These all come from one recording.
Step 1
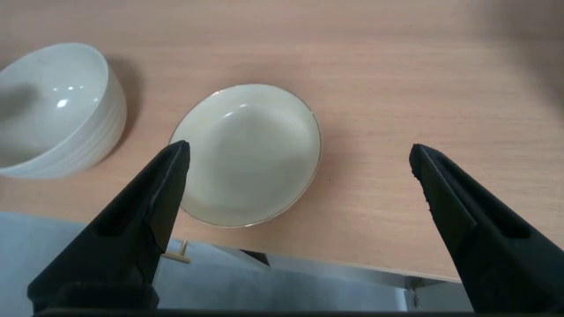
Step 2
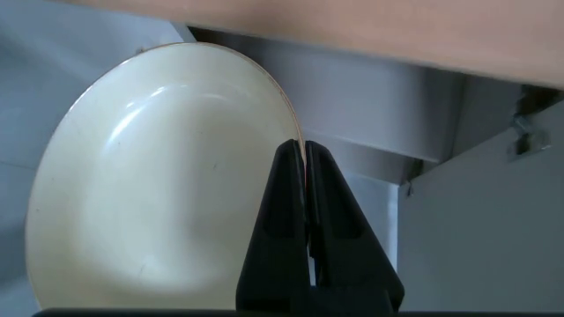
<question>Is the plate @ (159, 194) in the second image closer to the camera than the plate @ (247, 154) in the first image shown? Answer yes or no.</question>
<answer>yes</answer>
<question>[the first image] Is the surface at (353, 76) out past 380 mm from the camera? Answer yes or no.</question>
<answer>no</answer>
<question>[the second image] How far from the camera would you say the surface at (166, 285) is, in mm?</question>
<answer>approx. 149 mm</answer>
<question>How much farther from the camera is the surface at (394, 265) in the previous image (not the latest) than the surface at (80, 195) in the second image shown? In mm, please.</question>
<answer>47 mm</answer>
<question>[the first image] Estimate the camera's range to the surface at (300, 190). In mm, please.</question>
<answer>approx. 229 mm</answer>
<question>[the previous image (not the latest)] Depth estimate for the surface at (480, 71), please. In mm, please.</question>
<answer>approx. 273 mm</answer>
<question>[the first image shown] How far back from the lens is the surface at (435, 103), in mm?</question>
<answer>approx. 262 mm</answer>
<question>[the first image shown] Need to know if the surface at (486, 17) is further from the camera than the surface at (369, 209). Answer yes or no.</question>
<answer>yes</answer>
